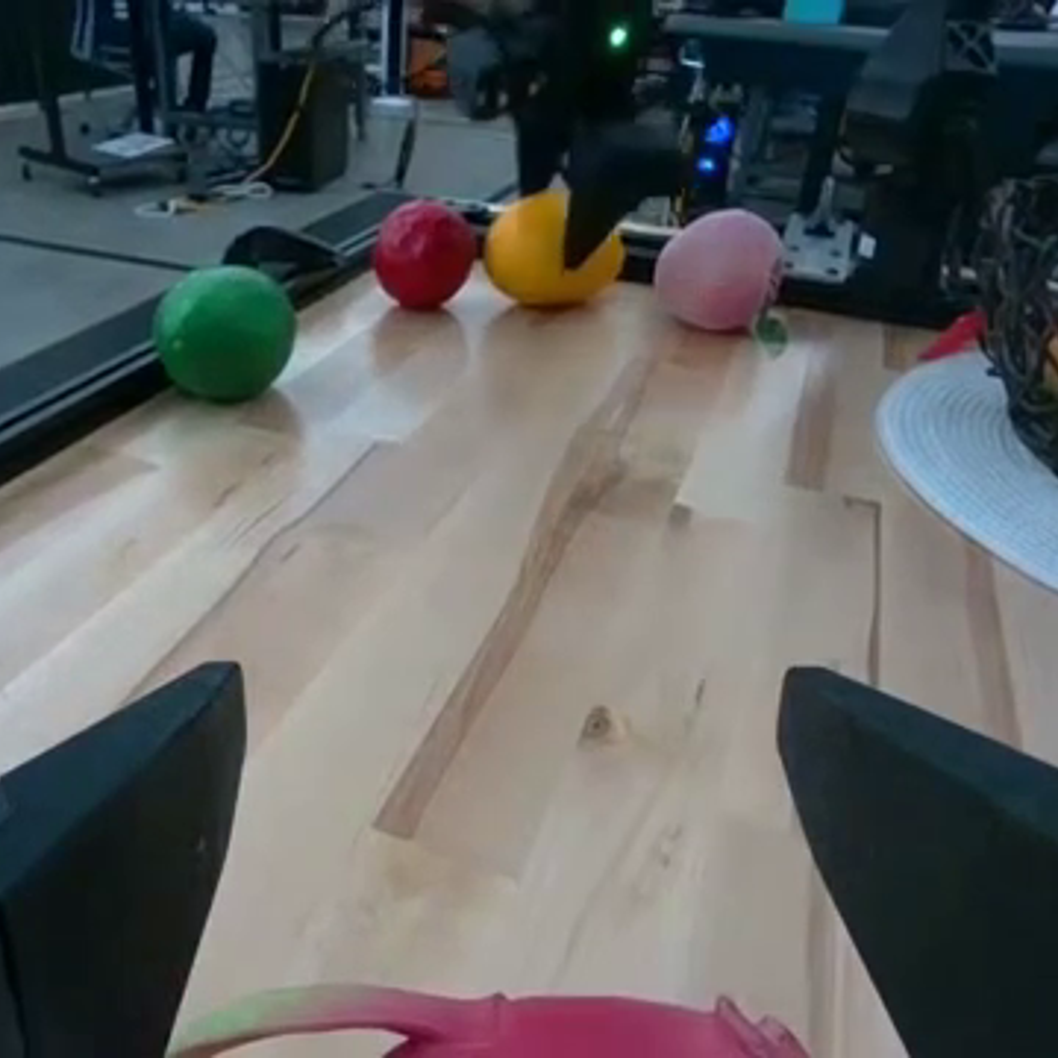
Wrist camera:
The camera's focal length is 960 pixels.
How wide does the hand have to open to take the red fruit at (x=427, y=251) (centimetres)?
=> 6.4 cm.
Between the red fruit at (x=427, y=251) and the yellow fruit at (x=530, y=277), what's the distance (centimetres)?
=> 7.1 cm.
